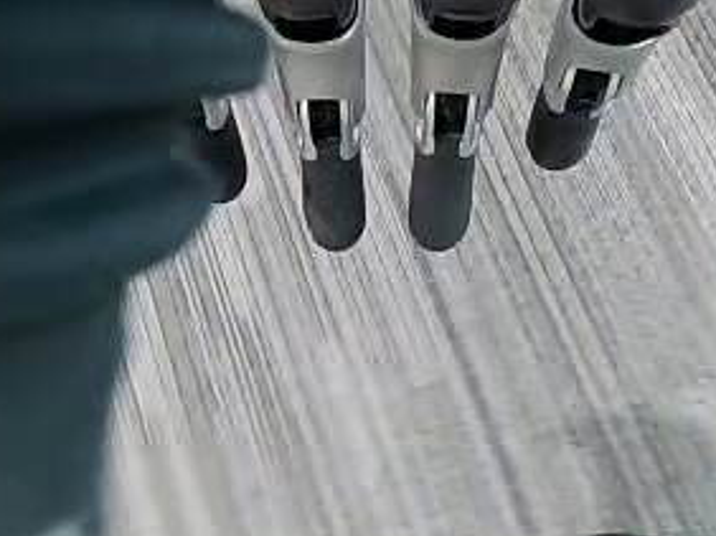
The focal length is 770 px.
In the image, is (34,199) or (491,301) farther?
(491,301)

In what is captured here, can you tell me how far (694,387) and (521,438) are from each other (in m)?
0.115

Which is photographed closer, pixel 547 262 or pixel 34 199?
pixel 34 199

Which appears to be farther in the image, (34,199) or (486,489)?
(486,489)

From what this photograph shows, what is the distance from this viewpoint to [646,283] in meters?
0.498

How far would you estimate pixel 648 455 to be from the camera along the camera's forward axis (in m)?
0.479

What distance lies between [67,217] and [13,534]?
0.100ft

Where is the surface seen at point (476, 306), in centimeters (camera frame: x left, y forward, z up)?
(-8.4, 54.1, -2.7)

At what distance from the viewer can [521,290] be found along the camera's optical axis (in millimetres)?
530

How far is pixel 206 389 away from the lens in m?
0.614

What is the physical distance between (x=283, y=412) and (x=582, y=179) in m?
0.280

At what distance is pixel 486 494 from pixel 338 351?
0.148 meters

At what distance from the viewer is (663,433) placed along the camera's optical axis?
0.478 m

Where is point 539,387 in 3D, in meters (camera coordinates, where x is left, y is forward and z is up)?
(-0.123, 0.513, -0.081)

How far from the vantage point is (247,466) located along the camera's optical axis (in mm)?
588

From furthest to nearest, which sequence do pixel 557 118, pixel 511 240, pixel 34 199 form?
pixel 511 240, pixel 557 118, pixel 34 199

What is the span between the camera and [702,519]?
18.15 inches

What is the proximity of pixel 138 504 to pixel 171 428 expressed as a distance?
0.216ft

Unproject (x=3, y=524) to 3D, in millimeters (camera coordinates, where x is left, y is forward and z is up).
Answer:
(30, 66, -22)

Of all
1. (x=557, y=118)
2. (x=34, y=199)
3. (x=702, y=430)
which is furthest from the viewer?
(x=702, y=430)

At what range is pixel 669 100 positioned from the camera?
1.686ft

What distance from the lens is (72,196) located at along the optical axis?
55 millimetres

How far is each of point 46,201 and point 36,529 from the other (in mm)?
32
